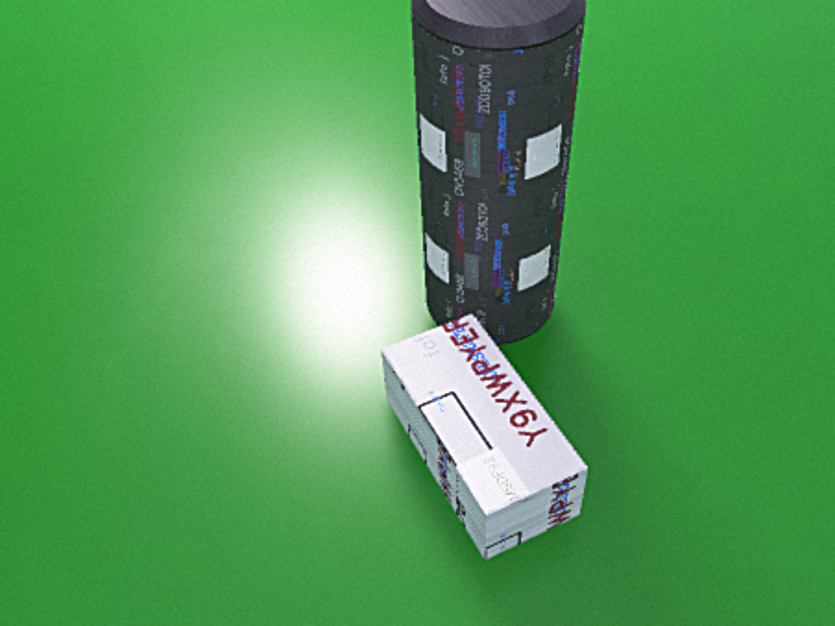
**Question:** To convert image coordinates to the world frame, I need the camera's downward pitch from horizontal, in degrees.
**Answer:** 46

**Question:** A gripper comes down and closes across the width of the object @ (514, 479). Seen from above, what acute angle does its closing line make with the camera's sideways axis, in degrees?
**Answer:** 24

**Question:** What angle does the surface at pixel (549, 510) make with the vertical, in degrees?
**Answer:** 0

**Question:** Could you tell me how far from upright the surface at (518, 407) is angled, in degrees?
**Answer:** 90

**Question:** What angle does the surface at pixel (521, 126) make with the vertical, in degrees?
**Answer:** 0

